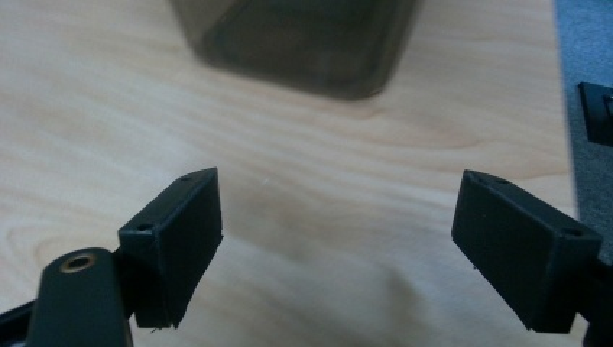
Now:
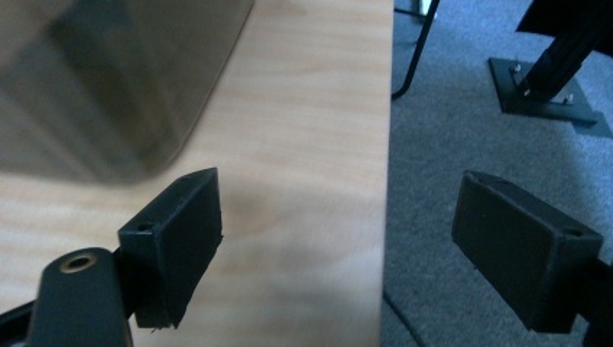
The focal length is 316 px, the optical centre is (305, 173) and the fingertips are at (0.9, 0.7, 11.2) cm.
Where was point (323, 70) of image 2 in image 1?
[492, 38]
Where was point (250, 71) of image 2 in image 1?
[431, 33]
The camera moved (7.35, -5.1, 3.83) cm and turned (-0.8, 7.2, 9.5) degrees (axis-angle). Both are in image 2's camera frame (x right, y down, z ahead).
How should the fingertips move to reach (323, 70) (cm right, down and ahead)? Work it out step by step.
In image 1: (492, 38)
Lens distortion: small
With the camera's turn undone = (492, 38) rotated by (0.8, -7.2, -9.5) degrees = (420, 16)
Disparity in x = 420 - 323 = 97 px
Pixels from centre = 420 - 305 = 115 px
Depth = (focal length * move right - pixels from centre * move ahead) / disparity = (316 * 7.35 - 115 * 3.83) / 97 = (2322.6 - 440.45) / 97 = 1882.15 / 97 = 19.4 cm
Right of the camera = (x - centre x) * depth / focal length = (323 - 305) * 19.4 / 316 = 1.1 cm
Down from the camera = (y - centre y) * depth / focal length = (70 - 173) * 19.4 / 316 = -6.3 cm
From the fingertips = (right, down, depth) - fingertips = (1.1, -6.3, 19.4) - (0.9, 0.7, 11.2) = (0.2, -7.0, 8.2) cm
Would the fingertips close on that exact spot? no
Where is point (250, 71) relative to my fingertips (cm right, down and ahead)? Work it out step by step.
In image 1: (431, 33)
Lens distortion: small
With the camera's turn undone = (431, 33) rotated by (0.8, -7.2, -9.5) degrees = (364, 18)
Disparity in x = 364 - 250 = 114 px
Pixels from centre = 364 - 305 = 59 px
Depth = (focal length * move right - pixels from centre * move ahead) / disparity = (316 * 7.35 - 59 * 3.83) / 114 = (2322.6 - 225.97) / 114 = 2096.63 / 114 = 18.4 cm
Right of the camera = (x - centre x) * depth / focal length = (250 - 305) * 18.4 / 316 = -3.2 cm
Down from the camera = (y - centre y) * depth / focal length = (71 - 173) * 18.4 / 316 = -5.9 cm
From the fingertips = (right, down, depth) - fingertips = (-3.2, -5.9, 18.4) - (0.9, 0.7, 11.2) = (-4.1, -6.6, 7.2) cm
Would the fingertips close on that exact spot? no
